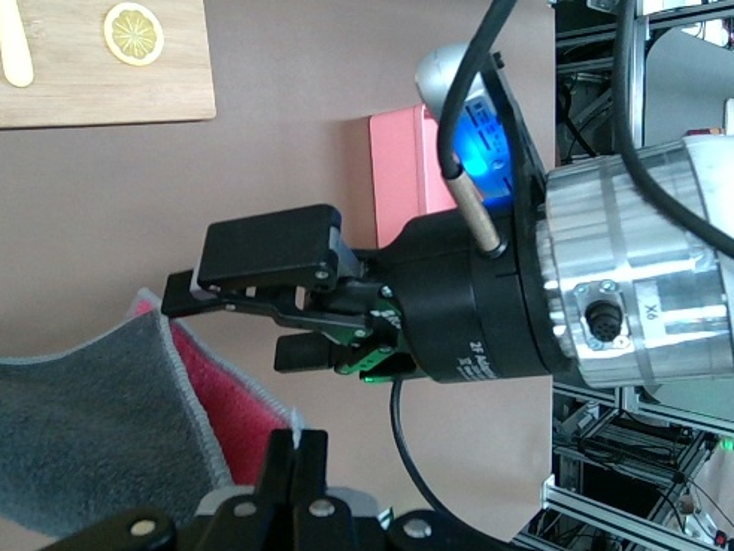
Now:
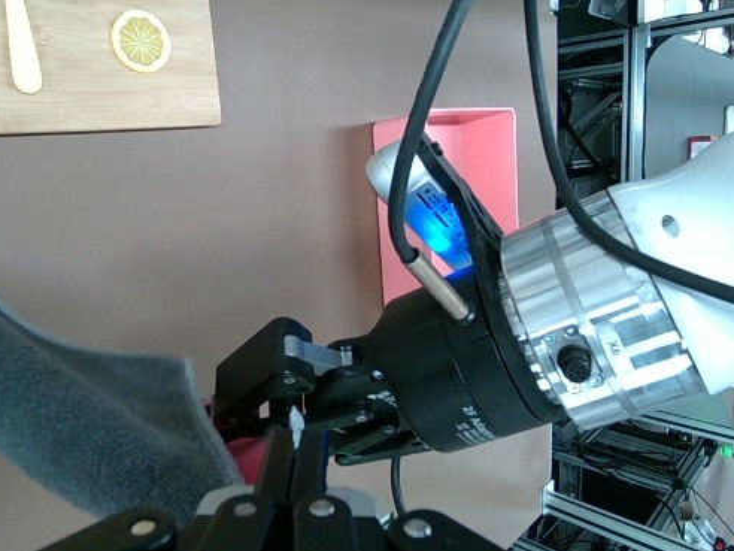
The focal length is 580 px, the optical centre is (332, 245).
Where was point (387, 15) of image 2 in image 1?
[383, 8]
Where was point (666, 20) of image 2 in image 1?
[664, 12]
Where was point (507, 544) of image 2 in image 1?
[508, 538]
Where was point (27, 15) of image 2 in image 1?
[18, 8]
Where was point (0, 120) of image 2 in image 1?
out of view
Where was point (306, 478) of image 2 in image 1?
on the gripper
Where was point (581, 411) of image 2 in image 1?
moved
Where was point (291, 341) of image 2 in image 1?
moved
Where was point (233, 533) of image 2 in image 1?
on the gripper
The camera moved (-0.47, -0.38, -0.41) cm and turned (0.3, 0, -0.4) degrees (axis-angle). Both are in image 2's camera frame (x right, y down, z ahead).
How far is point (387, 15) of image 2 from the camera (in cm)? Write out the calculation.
In image 1: (383, 8)
Lens distortion: small
With the camera's turn undone = (383, 8) rotated by (-0.3, 0, 0.4) degrees = (385, 12)
Disparity in y = 12 - 15 = -3 px, too small to triangulate
Depth by eye ≈ 84.7 cm
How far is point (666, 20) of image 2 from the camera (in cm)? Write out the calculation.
In image 1: (664, 12)
Lens distortion: small
With the camera's turn undone = (664, 12) rotated by (-0.3, 0, 0.4) degrees = (665, 18)
Disparity in y = 18 - 20 = -2 px, too small to triangulate
Depth by eye ≈ 157.6 cm
